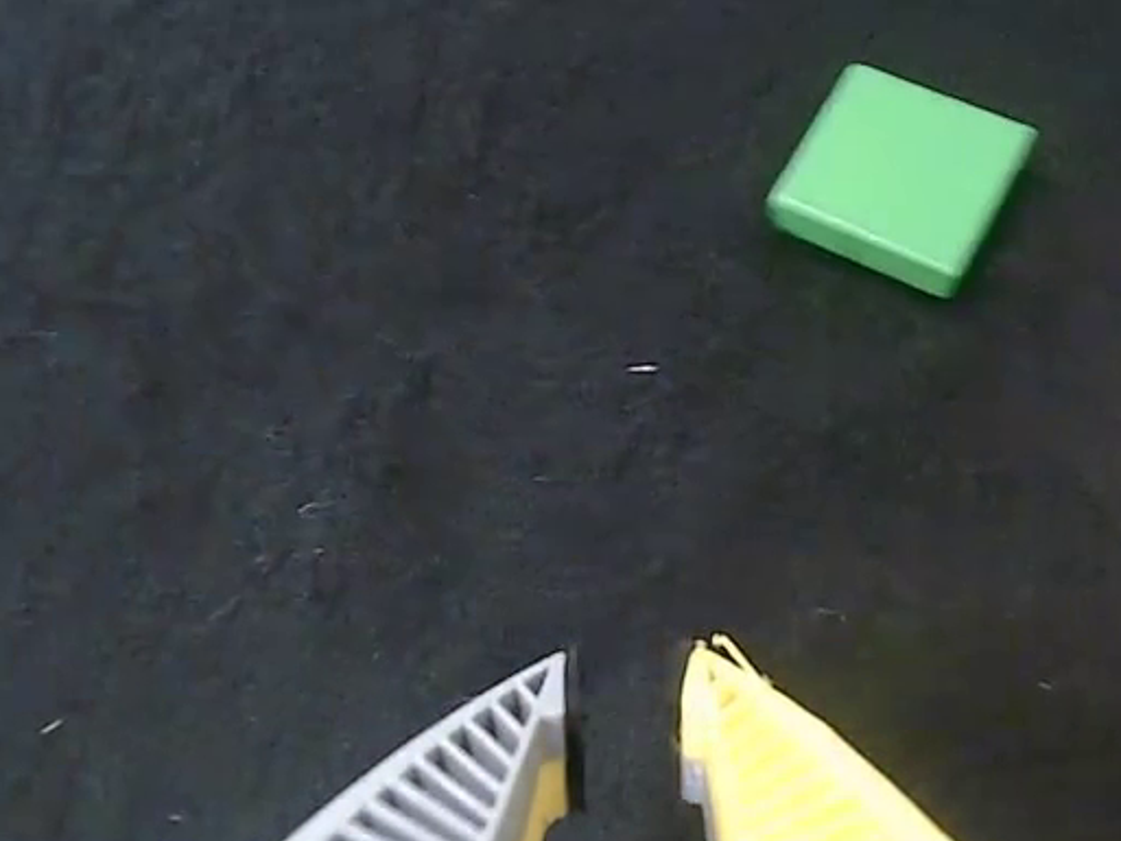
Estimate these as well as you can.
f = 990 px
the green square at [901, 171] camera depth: 17.5 centimetres.
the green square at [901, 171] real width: 3.6 centimetres.
